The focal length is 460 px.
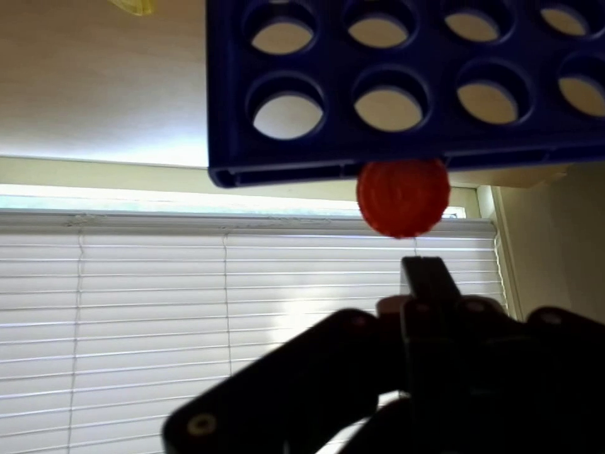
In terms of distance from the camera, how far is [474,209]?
84.3cm

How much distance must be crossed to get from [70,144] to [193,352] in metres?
0.32

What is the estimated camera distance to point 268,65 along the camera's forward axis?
15.4cm

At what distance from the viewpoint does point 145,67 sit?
1.586 ft

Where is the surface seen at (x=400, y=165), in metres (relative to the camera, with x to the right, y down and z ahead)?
(0.032, -0.020, 0.146)

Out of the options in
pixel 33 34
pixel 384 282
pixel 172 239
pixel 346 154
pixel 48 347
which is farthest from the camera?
pixel 384 282

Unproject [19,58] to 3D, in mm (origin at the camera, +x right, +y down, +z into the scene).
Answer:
(-266, -160, 464)

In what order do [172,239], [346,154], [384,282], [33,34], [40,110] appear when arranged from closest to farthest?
[346,154], [33,34], [40,110], [172,239], [384,282]

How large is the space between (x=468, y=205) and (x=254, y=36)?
2.468 feet

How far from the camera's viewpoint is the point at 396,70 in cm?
15.4

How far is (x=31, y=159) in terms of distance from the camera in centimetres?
69.4

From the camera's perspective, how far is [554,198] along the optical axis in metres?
0.84

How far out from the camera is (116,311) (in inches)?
26.06

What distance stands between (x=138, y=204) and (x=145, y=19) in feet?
1.23

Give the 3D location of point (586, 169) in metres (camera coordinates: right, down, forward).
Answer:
(0.570, -0.115, 0.885)

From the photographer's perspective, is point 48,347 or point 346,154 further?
point 48,347

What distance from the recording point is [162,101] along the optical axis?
1.785 ft

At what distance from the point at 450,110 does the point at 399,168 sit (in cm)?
2.5

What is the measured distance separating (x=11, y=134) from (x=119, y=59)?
224 millimetres

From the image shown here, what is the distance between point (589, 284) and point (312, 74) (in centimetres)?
84.2

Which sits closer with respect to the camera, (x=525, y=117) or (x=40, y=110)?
(x=525, y=117)

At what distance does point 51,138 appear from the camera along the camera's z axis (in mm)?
614

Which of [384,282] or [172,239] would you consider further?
[384,282]
